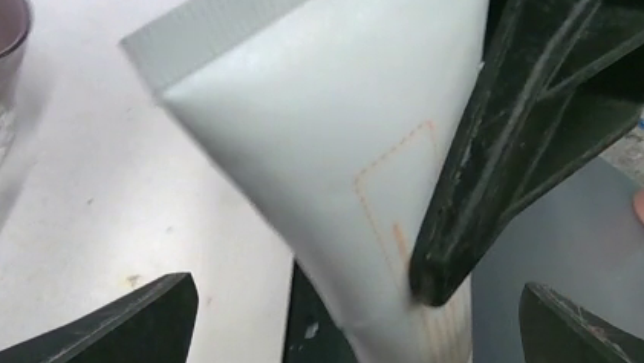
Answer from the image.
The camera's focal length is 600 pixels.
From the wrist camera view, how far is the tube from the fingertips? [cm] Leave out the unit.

8.9

